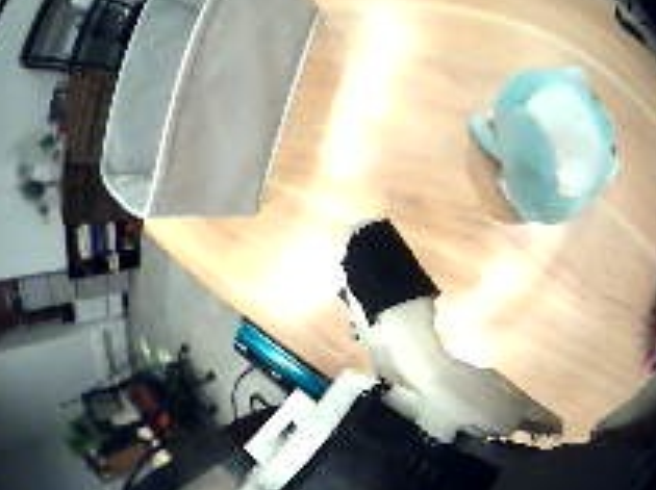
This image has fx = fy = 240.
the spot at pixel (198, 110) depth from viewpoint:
0.176 m
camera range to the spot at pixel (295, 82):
0.268 m
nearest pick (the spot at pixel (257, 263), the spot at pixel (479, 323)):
the spot at pixel (479, 323)
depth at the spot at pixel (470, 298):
0.221 m
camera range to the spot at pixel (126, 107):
0.250 m
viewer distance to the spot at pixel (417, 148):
0.228 m
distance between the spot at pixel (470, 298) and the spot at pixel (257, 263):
0.270 m
